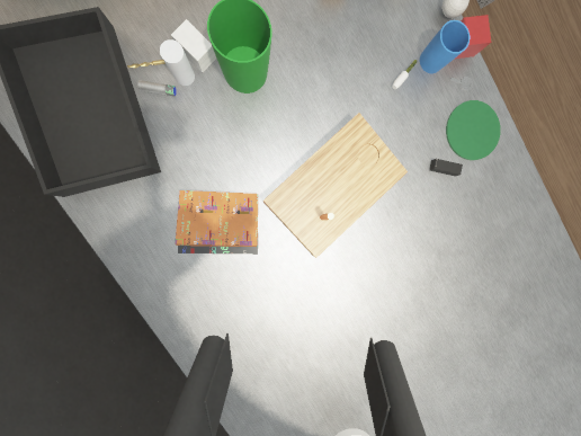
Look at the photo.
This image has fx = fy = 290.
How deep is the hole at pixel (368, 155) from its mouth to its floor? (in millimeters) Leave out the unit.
3
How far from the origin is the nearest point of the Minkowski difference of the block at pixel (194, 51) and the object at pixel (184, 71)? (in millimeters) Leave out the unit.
7
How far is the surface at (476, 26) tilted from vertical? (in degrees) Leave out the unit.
90
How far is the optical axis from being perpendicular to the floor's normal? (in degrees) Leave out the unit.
85
